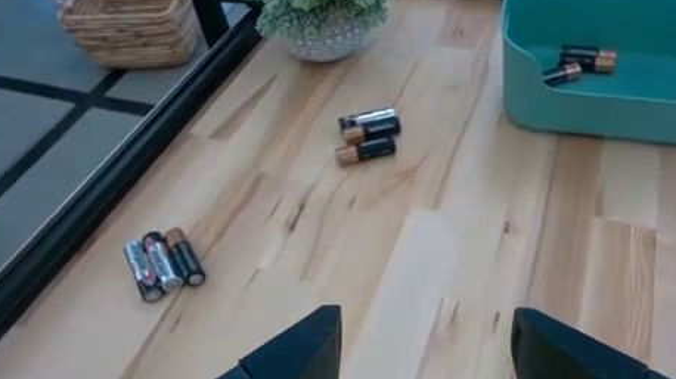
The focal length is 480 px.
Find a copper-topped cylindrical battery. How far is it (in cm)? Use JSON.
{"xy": [377, 148], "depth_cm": 39.1}
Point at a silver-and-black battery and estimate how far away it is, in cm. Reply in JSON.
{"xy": [138, 260], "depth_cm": 33.2}
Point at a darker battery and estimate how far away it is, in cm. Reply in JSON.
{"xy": [186, 264], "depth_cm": 32.9}
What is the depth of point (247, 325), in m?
0.313
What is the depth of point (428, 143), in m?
0.404
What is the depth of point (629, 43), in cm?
44.5
